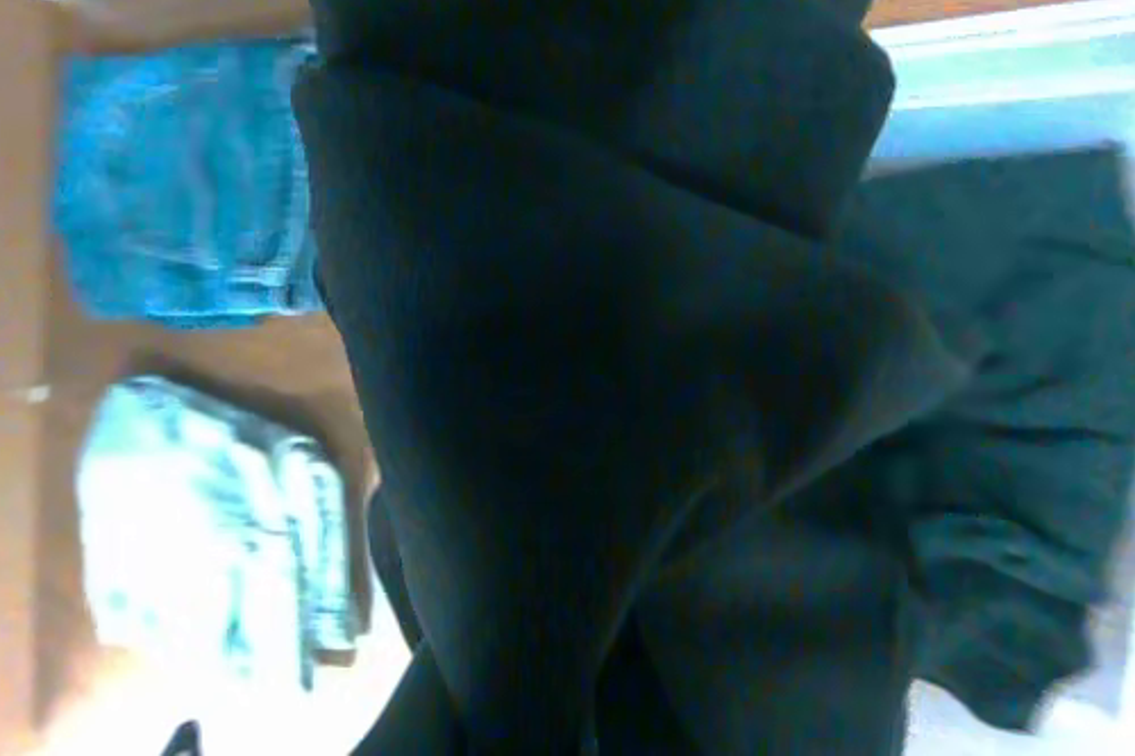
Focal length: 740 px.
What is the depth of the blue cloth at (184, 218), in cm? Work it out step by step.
Actual size ≈ 21.9 cm
Edge pixels: (177, 48), (190, 327)
Apparent size = √((190 − 177)² + (327 − 48)²) = 279 px
Distance from the camera = focal length × actual size / apparent size = 740 × 21.9 / 279 = 58.1 cm
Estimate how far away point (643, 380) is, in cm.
10.1
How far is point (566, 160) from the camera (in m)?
0.104
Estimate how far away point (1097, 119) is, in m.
0.305
